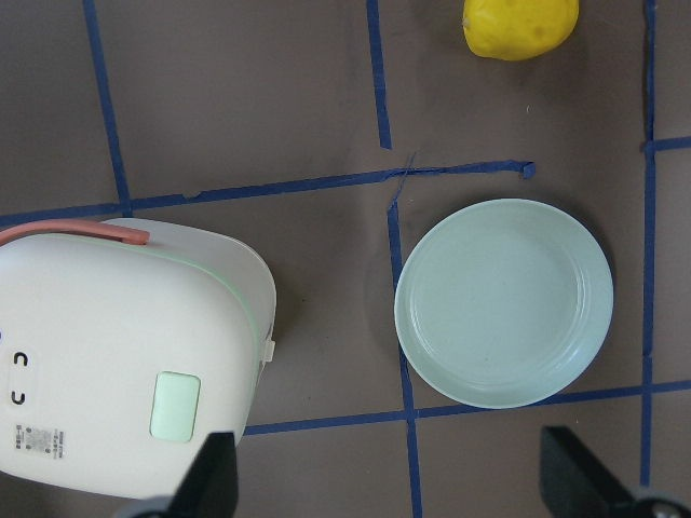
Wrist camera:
Camera distance of the surface at (433, 207) (centimeters)? Round it. Digits only.
46
dist the surface at (191, 338) to the surface at (221, 461) (centimeters)? Round it. Digits only.
18
What depth would a depth sensor at the camera report for the surface at (221, 461) (centimeters)? Round it. Digits only.
13
Would you say the surface at (191, 338) or the surface at (419, 288) is farther from the camera?
surface at (419, 288)
Q: distance between the surface at (433, 207) and the surface at (351, 163) (centimeters)? Round it. Digits only.
9
